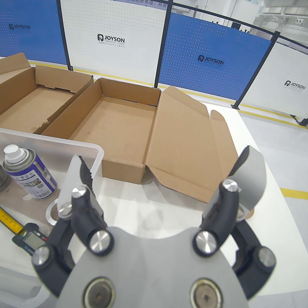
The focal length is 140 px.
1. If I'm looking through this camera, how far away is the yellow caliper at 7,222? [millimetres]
202 mm
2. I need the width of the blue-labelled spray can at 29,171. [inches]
1.8 in
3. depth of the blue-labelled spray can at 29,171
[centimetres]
18.9 cm
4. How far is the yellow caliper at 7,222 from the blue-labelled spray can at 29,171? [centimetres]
10.4 cm
